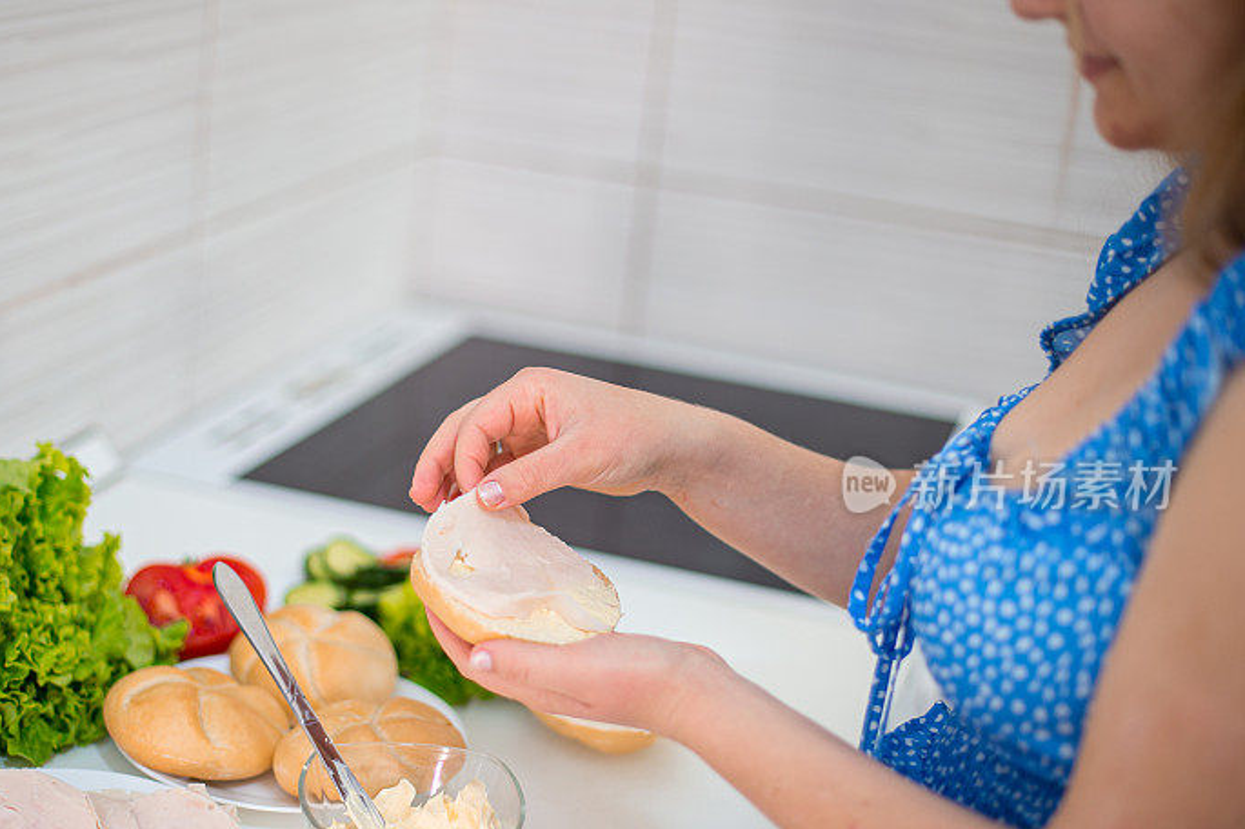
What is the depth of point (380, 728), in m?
0.996
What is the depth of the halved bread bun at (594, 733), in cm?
108.5
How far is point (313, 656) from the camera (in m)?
1.079
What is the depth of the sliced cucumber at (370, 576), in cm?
123.9
